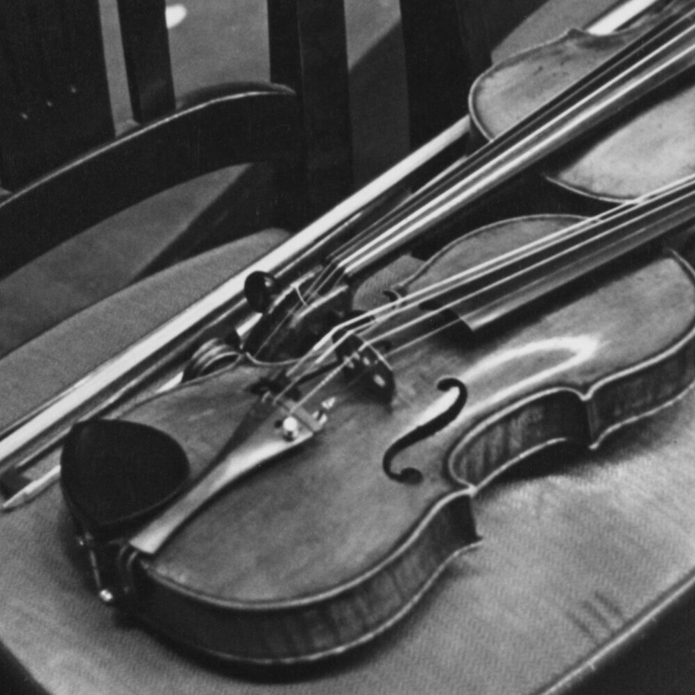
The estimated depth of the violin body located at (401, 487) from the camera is 124 cm.
